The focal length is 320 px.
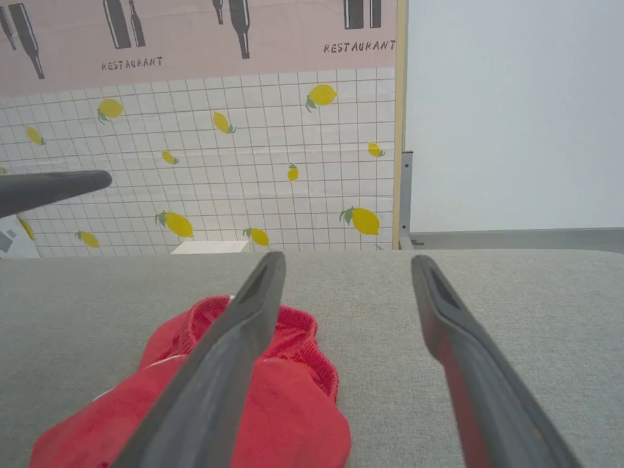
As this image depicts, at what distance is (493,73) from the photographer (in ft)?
2.805

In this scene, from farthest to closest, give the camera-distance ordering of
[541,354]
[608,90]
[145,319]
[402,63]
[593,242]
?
[593,242] > [608,90] > [402,63] > [145,319] > [541,354]

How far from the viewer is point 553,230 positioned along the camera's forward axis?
3.321ft

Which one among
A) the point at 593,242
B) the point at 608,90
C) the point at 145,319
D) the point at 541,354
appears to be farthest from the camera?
the point at 593,242

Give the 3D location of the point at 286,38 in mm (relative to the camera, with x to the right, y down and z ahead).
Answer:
(-61, -471, 773)

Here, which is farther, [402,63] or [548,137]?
[548,137]

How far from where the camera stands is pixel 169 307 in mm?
355

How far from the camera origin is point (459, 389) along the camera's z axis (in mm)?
67

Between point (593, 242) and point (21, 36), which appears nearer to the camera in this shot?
point (21, 36)

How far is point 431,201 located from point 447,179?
0.291 feet

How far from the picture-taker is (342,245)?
3.169 feet

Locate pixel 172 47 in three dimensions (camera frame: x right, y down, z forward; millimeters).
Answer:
(-347, -467, 816)

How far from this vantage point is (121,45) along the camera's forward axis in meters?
0.828

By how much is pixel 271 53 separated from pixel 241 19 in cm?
10.0

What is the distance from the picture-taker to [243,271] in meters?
0.420

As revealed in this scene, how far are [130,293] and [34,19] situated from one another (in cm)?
90.1

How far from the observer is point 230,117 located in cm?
87.1

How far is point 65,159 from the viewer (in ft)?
3.259

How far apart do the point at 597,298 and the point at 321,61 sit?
0.735 meters

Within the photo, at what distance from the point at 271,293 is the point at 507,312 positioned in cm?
28.3

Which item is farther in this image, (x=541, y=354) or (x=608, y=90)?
(x=608, y=90)

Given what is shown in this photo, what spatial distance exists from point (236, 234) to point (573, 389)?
92.1 centimetres

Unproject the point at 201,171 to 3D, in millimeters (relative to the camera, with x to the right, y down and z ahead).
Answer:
(-316, -178, 949)
